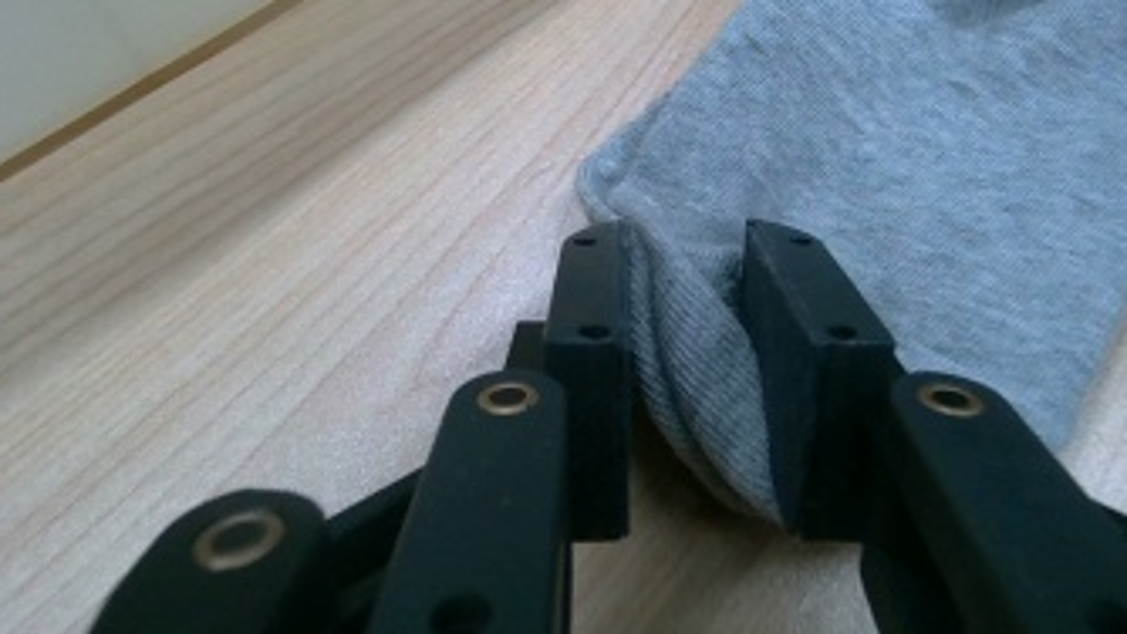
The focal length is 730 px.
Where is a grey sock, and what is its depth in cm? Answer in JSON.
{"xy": [949, 99], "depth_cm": 12.4}
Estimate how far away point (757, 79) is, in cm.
11.6
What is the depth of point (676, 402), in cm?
8.9
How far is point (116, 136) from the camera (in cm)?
13.5
